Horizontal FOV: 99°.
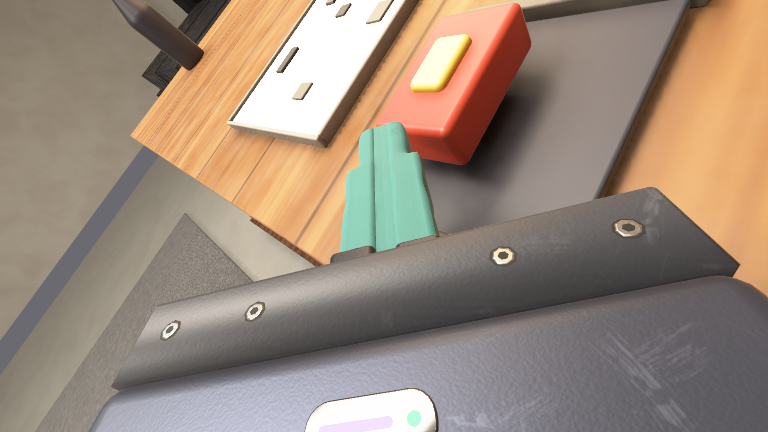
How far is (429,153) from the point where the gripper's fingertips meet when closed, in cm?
3.1

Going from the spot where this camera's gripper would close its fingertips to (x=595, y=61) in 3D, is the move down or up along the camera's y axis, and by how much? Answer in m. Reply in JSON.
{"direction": "up", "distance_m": 0.045}

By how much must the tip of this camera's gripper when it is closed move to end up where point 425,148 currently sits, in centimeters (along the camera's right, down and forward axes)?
(2.0, -0.2, 1.8)

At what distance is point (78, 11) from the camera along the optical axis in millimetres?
4191

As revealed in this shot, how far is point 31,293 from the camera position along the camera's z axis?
4.58 m

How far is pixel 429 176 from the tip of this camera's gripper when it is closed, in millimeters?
51

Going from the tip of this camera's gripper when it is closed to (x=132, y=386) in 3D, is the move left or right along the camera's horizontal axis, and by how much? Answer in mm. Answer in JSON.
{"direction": "left", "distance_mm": 51}

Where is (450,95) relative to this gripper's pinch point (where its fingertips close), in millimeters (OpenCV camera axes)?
(30, -24, 4)

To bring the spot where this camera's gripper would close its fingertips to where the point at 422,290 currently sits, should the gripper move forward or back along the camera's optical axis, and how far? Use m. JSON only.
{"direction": "back", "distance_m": 0.090}

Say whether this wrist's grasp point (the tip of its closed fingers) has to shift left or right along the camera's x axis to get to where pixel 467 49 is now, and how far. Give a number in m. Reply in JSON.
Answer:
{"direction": "right", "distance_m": 0.040}

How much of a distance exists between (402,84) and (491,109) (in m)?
0.05

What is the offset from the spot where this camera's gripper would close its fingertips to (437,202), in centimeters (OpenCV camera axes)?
(2.8, 2.5, 3.1)

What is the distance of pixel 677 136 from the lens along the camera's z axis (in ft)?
0.45

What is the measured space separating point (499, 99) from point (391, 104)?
0.06 metres

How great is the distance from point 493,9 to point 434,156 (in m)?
0.08

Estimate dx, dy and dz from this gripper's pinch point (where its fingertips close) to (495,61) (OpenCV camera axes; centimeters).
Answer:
(5.1, -4.1, 0.6)

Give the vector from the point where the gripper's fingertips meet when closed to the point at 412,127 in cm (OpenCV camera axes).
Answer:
(1.3, -1.0, 1.0)

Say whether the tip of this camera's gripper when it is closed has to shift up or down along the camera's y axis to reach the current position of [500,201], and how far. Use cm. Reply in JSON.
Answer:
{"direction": "down", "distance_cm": 2.5}

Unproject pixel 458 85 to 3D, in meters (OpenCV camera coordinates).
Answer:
(0.035, -0.061, 0.153)

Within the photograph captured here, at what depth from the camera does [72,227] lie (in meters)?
4.69
